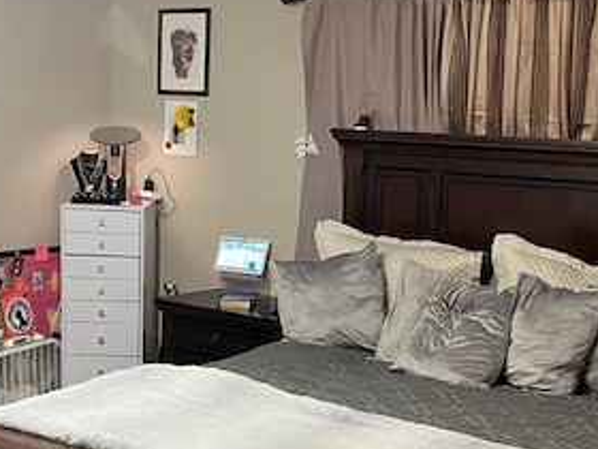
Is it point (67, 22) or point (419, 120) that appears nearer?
point (419, 120)

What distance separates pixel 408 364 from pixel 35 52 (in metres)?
2.51

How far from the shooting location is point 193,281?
16.3 feet

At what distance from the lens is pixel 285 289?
3.74 metres

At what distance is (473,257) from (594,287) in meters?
0.50

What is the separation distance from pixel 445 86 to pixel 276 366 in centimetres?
142

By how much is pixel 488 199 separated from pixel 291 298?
33.6 inches

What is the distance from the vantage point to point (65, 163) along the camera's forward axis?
16.3 feet

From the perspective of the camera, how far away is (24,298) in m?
4.74

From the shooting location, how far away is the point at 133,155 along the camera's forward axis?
16.7 feet

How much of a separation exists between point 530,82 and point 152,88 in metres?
1.98

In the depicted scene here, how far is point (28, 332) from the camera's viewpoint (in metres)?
4.72

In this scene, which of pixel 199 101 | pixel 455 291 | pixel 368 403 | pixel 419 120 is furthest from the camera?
pixel 199 101

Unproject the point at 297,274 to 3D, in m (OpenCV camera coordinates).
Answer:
(0.00, 0.19, 3.75)

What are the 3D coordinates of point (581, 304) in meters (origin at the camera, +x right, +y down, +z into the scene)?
(0.88, 0.25, 3.13)

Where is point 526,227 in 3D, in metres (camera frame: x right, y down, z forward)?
(0.85, 0.01, 3.80)

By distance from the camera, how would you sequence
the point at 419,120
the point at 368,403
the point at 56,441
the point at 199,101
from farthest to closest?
1. the point at 199,101
2. the point at 419,120
3. the point at 368,403
4. the point at 56,441

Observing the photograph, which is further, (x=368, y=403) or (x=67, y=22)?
(x=67, y=22)

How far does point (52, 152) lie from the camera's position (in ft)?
16.0

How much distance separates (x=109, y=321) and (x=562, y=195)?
6.92ft

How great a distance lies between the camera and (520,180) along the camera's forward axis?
3.82 metres

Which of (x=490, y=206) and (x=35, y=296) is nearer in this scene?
(x=490, y=206)

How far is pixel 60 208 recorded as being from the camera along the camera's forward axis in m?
4.63
